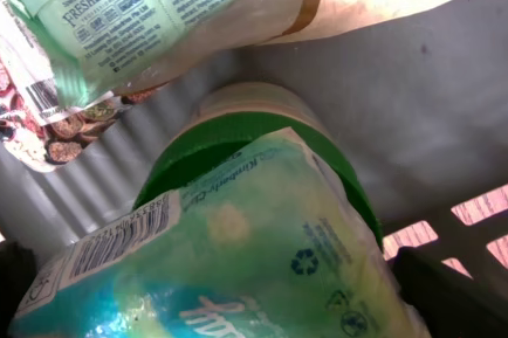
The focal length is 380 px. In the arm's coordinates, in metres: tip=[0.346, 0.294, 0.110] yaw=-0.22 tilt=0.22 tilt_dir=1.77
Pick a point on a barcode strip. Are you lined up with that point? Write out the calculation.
Barcode strip: pixel (138, 228)
Spot straight below the gripper: (224, 153)
Error right in the image ≈ -0.013 m
Error up in the image ≈ 0.016 m, ignoring height (the point only appears below the landing spot because of the viewpoint)
Image right, in the arm's axes = (cos(yaw), sin(yaw)) = (cos(-0.22), sin(-0.22)) = (0.976, -0.218)
Image up, in the arm's axes = (-sin(yaw), cos(yaw)) = (0.218, 0.976)
Move = error right × image right + error up × image up = -0.013 × (0.976, -0.218) + 0.016 × (0.218, 0.976) = (-0.009, 0.018) m
Target = tip + move = (0.346, 0.294) + (-0.009, 0.018) = (0.337, 0.312) m
Distance to move = √((-0.009)² + 0.018²) = 0.02012 m
Lined up (within 0.02 m)? 0.02012 ≥ 0.02, so no
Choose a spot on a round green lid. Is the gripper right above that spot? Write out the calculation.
Round green lid: pixel (219, 136)
Spot straight below the gripper: (224, 153)
Error right in the image ≈ 0.002 m
Error up in the image ≈ 0.030 m
Image right, in the arm's axes = (cos(yaw), sin(yaw)) = (cos(-0.22), sin(-0.22)) = (0.976, -0.218)
Image up, in the arm's axes = (-sin(yaw), cos(yaw)) = (0.218, 0.976)
Move = error right × image right + error up × image up = 0.002 × (0.976, -0.218) + 0.030 × (0.218, 0.976) = (0.008, 0.029) m
Target = tip + move = (0.346, 0.294) + (0.008, 0.029) = (0.354, 0.323) m
Distance to move = √(0.008² + 0.029²) = 0.030 m
Lined up (within 0.02 m)? 0.030 ≥ 0.02, so no
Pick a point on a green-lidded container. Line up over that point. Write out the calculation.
Green-lidded container: pixel (252, 109)
Spot straight below the gripper: (224, 153)
Error right in the image ≈ 0.011 m
Error up in the image ≈ 0.033 m
Image right, in the arm's axes = (cos(yaw), sin(yaw)) = (cos(-0.22), sin(-0.22)) = (0.976, -0.218)
Image up, in the arm's axes = (-sin(yaw), cos(yaw)) = (0.218, 0.976)
Move = error right × image right + error up × image up = 0.011 × (0.976, -0.218) + 0.033 × (0.218, 0.976) = (0.018, 0.030) m
Target = tip + move = (0.346, 0.294) + (0.018, 0.030) = (0.364, 0.324) m
Distance to move = √(0.018² + 0.030²) = 0.035 m
Lined up before the move (within 0.02 m)? 0.035 ≥ 0.02, so no
